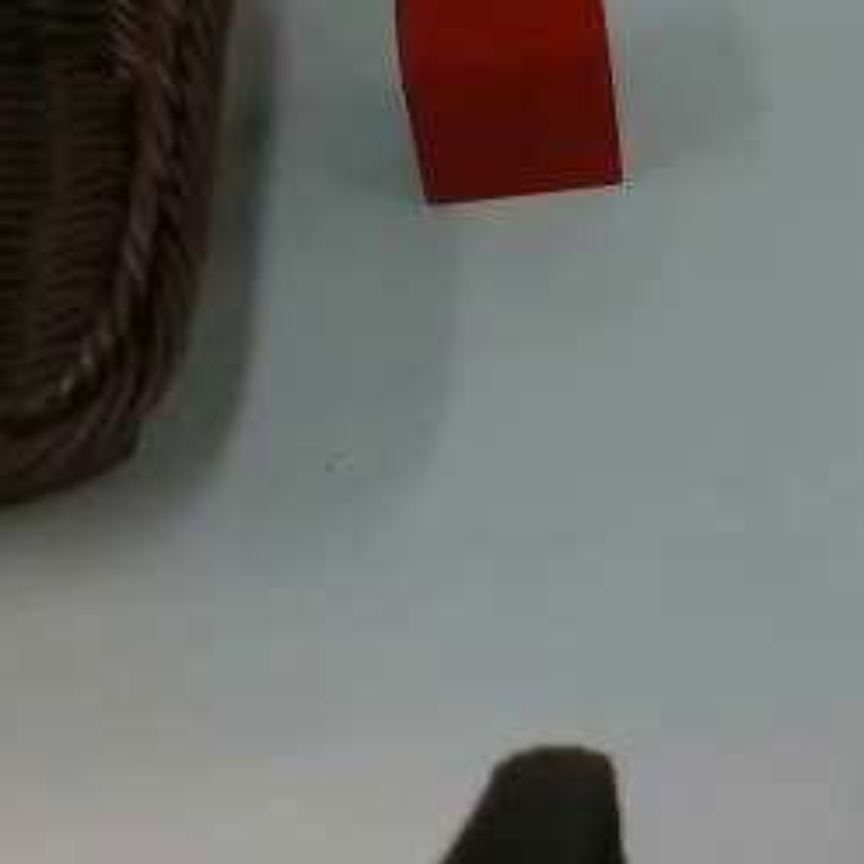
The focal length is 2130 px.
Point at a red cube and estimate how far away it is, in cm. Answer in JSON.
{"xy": [512, 57], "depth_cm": 49.1}
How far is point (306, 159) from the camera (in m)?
0.54
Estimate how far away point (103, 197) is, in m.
0.51
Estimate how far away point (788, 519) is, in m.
0.46
